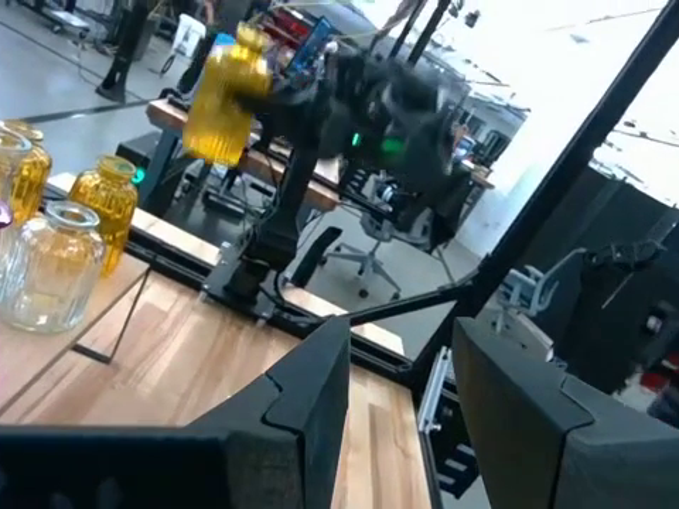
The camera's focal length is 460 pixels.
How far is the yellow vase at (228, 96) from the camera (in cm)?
44.7
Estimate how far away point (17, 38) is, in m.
4.235
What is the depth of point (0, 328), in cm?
34.3
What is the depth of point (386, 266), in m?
3.862
